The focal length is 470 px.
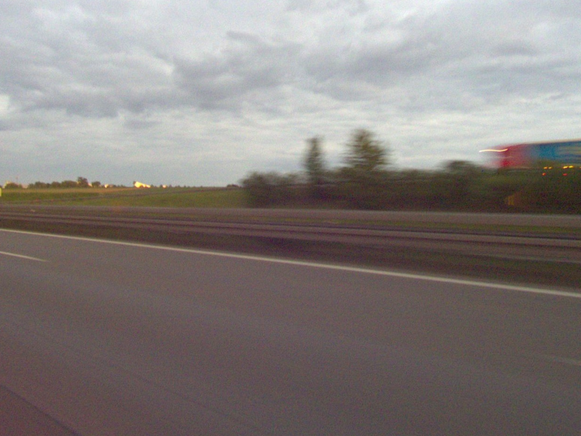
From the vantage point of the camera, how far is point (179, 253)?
13.0 m

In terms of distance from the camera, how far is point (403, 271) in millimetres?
9813

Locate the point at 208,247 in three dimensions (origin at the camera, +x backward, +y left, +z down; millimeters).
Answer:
(-14224, 2500, 851)

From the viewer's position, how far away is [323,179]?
151ft

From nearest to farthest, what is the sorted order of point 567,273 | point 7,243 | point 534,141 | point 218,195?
point 567,273, point 7,243, point 534,141, point 218,195

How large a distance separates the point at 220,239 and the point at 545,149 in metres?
40.5

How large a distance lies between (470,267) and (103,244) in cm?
1114

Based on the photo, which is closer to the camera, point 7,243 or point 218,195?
point 7,243

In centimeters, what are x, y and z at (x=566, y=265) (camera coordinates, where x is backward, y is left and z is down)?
(-1055, -595, 98)

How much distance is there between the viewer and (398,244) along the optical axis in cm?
1036

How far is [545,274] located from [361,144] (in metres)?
34.3

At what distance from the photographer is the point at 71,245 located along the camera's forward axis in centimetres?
1508

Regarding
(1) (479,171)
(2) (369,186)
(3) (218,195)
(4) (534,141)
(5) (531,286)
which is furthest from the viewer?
(3) (218,195)

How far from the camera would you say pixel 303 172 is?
49.5 m

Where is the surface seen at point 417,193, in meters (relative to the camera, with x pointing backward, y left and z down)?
(-39.36, -10.44, -2.02)

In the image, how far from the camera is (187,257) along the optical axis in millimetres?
11919

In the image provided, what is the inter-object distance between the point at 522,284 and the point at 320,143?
42.0 meters

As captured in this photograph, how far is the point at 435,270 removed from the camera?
31.6ft

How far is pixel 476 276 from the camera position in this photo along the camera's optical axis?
357 inches

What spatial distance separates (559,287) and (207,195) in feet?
181

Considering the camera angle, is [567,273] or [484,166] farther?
[484,166]

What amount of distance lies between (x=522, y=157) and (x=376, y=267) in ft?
142

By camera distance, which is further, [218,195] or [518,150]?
[218,195]
